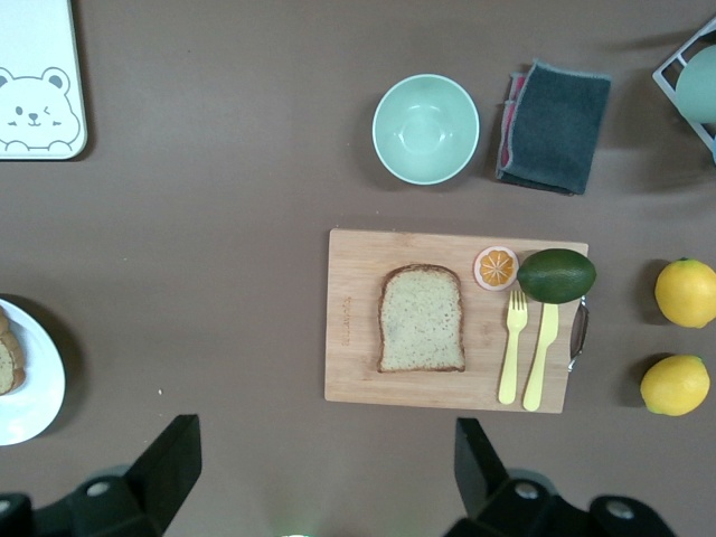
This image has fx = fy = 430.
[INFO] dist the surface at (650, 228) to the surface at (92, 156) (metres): 0.728
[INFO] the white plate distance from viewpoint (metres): 0.616
